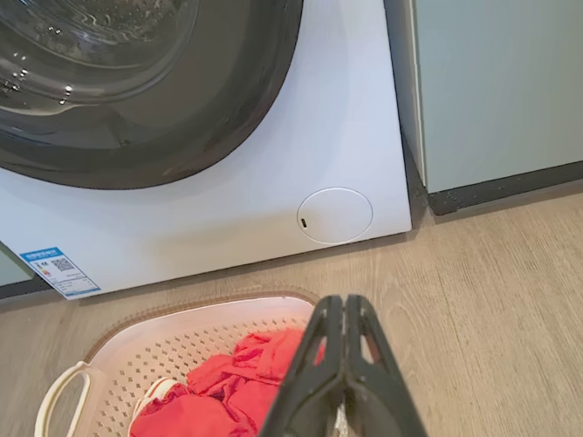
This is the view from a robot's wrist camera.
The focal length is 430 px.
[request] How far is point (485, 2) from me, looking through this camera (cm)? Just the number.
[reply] 45.8
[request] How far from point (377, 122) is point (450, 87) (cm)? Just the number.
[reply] 10.0
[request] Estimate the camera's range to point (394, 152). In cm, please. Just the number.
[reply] 57.3
